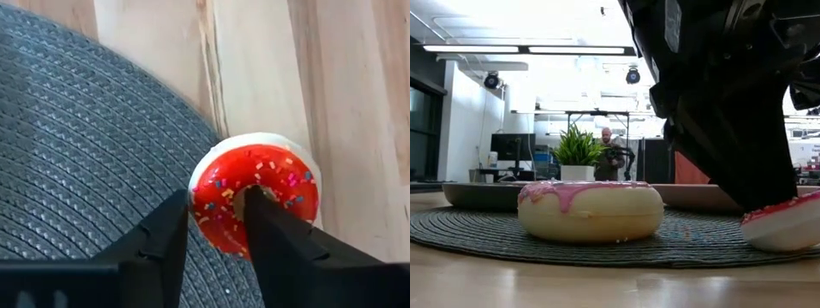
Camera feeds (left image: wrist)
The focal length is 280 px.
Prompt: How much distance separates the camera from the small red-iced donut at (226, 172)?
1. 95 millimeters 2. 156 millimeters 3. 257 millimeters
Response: 1

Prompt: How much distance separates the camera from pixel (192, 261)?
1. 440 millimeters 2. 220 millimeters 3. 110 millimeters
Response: 3

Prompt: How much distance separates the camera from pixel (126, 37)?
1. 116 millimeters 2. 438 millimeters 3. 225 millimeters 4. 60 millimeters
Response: 1

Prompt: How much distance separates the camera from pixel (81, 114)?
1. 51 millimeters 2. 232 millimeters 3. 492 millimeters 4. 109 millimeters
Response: 4

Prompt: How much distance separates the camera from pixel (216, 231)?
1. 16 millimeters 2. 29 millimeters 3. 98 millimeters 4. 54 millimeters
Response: 3

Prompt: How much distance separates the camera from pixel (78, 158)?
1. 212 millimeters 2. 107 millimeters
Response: 2

